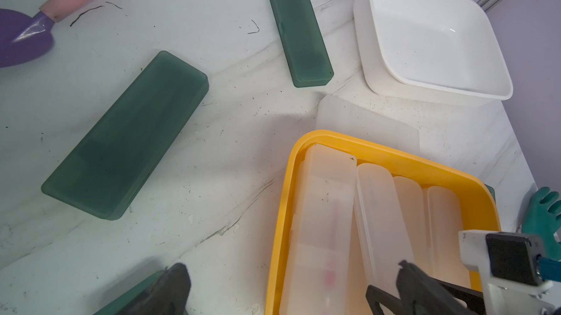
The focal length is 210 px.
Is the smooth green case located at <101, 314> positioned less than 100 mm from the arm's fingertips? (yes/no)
No
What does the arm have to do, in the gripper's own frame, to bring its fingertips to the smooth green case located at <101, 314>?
Left 180 mm, then down 123 mm, then forward 49 mm
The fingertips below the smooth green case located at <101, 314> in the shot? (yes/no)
No
